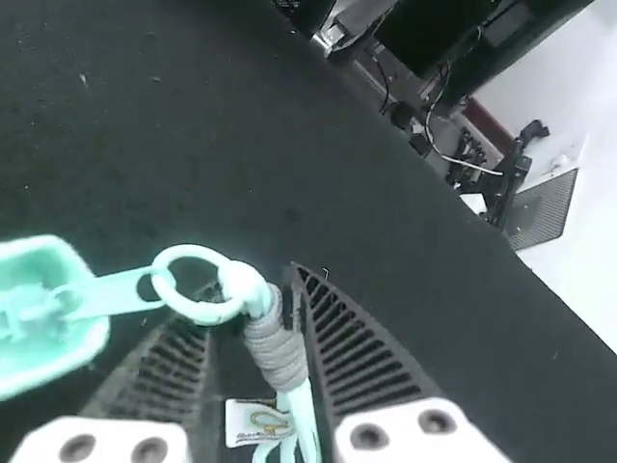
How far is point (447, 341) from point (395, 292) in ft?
0.183

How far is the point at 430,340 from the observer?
1.083 ft

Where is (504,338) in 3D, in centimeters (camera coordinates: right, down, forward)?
(16.6, 9.2, 36.1)

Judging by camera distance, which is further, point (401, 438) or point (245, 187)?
point (245, 187)

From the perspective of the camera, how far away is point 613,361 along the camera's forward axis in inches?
16.03

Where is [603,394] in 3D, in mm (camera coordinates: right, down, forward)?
(266, 150, 387)

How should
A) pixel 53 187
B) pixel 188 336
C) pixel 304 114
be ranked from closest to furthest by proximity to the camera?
pixel 188 336, pixel 53 187, pixel 304 114

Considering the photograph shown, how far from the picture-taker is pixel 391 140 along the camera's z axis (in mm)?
386

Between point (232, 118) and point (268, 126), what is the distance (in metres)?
0.028

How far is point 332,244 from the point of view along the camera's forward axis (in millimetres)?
324

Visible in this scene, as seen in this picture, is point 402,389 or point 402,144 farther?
point 402,144

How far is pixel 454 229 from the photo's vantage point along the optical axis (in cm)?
38.0

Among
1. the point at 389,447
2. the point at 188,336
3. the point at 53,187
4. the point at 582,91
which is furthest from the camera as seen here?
the point at 582,91

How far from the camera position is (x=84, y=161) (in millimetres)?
271

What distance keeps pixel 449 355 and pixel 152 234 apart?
9.14 inches

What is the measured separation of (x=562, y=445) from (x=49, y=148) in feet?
1.416

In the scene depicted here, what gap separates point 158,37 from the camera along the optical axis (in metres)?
0.324

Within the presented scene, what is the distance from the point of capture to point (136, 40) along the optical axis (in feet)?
1.035

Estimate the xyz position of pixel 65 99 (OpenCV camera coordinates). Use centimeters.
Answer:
(-15.1, -8.0, 27.9)

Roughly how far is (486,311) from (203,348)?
0.320 metres

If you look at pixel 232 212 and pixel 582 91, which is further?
pixel 582 91

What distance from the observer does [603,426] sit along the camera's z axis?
374 mm

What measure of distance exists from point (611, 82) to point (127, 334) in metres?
1.697
